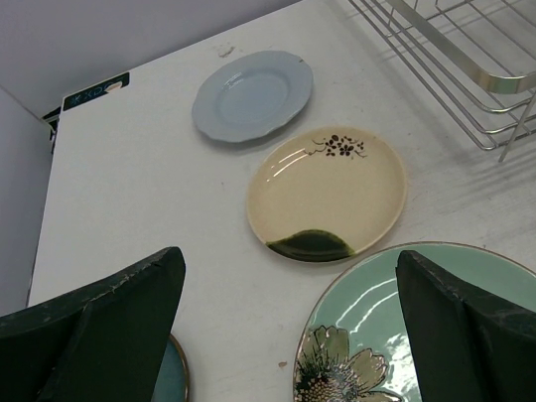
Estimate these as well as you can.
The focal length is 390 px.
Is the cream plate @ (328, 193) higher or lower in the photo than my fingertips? higher
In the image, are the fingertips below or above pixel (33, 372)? above
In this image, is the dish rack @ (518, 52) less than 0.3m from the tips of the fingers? nope
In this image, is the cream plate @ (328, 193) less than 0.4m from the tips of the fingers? yep
